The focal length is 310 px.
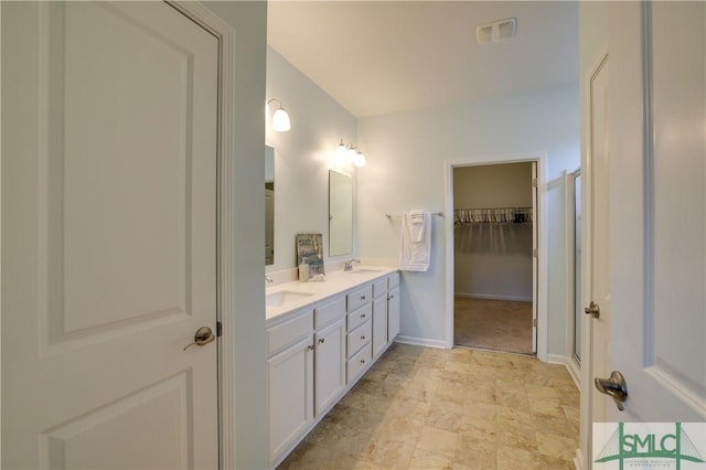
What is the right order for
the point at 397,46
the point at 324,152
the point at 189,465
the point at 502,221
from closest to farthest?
the point at 189,465
the point at 397,46
the point at 324,152
the point at 502,221

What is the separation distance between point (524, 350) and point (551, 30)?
285 cm

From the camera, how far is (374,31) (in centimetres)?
207

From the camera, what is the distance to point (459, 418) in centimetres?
204

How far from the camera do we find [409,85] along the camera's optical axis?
284 centimetres

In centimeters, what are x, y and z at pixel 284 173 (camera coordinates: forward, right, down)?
(245, -55, -49)

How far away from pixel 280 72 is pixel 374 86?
35.7 inches

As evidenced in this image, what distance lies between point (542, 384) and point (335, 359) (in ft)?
5.71

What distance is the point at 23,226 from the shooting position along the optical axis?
2.17 feet

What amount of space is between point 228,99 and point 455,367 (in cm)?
277

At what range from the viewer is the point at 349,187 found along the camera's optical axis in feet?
11.3

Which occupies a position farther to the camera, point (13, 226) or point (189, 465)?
point (189, 465)

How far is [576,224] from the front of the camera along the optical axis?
2795 mm

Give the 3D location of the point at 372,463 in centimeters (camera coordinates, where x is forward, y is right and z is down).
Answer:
(165, 10, 123)

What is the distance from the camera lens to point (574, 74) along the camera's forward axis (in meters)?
2.65

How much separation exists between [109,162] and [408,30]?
200 cm

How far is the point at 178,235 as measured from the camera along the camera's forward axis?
3.18 ft

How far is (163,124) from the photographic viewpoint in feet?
3.06

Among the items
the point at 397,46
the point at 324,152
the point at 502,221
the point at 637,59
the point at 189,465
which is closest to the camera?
the point at 637,59

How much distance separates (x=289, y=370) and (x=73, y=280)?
113 cm

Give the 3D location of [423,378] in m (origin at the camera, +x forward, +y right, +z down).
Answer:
(2.59, 0.59, 1.22)

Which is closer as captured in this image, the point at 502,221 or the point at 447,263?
the point at 447,263
